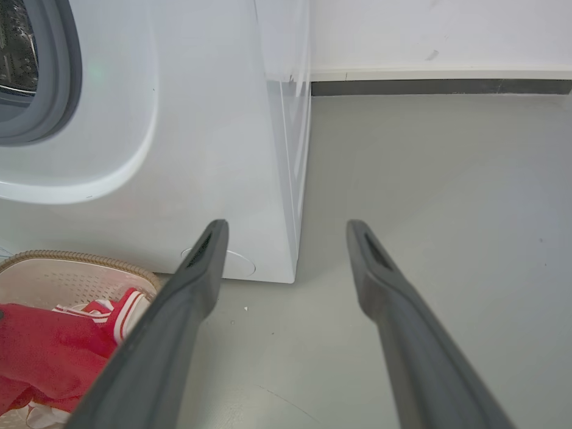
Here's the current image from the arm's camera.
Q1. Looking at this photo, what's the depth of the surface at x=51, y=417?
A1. 38.5 centimetres

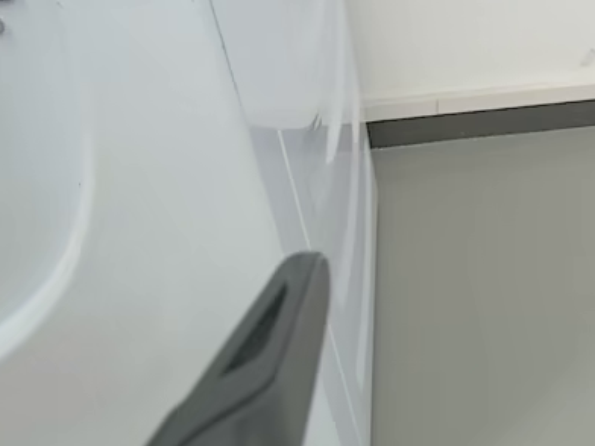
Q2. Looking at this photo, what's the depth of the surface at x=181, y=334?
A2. 46.0 centimetres

